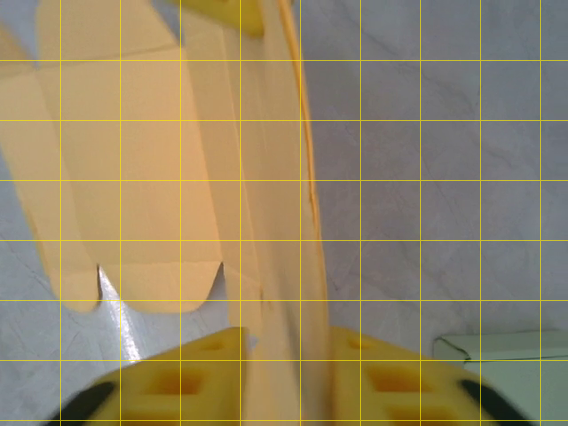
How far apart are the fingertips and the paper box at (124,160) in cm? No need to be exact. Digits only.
21
